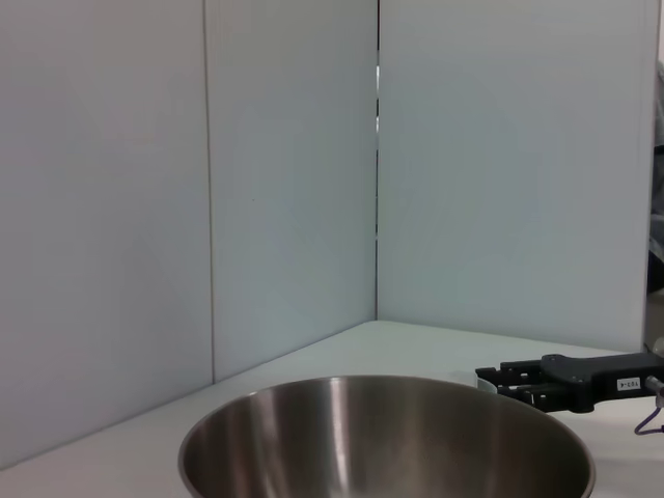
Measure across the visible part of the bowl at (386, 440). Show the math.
True size ≈ 21.9 cm
Edge pixels: (186, 436), (577, 436)
Size in pixels = 577 - 186 = 391 px
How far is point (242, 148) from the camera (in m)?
0.737
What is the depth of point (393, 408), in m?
0.444
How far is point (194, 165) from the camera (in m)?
0.673
